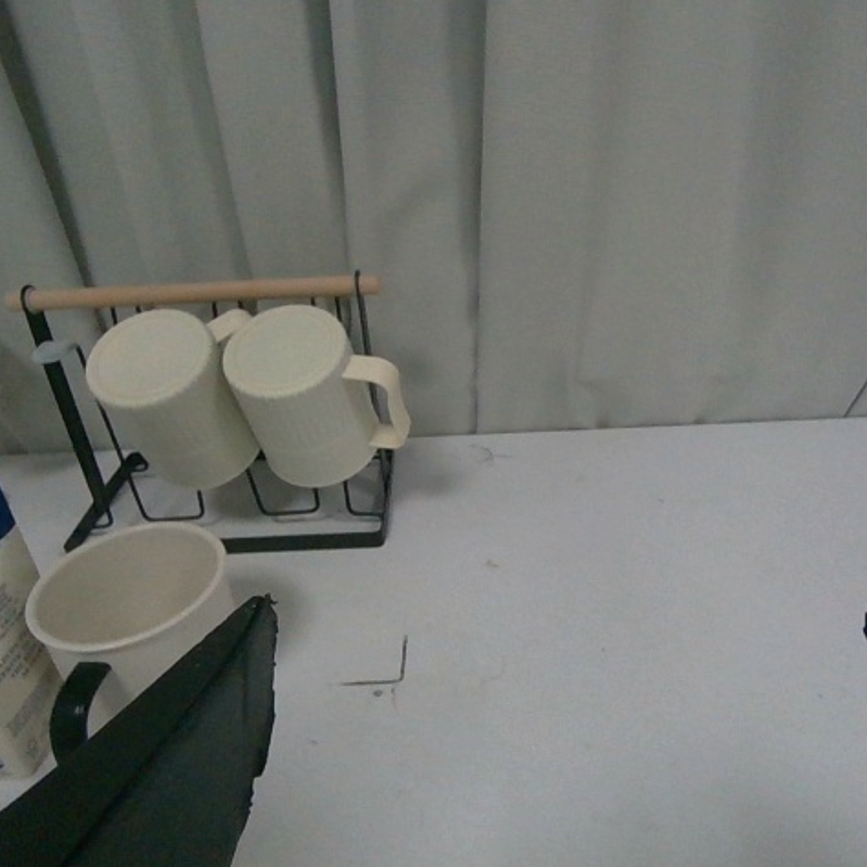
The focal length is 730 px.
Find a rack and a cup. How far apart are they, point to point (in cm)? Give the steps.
Rack: pixel (289, 520), depth ≈ 53.5 cm
Cup: pixel (293, 372), depth ≈ 41.9 cm
Gap in the image plane ≈ 10.4 cm
Depth gap = 53.5 − 41.9 = 11.6 cm
Straight-line distance = √(gap in the image plane² + depth gap²) = √(10.4² + 11.6²) = 15.6 cm
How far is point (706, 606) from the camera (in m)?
0.458
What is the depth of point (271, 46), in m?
0.441
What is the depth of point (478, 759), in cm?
36.9
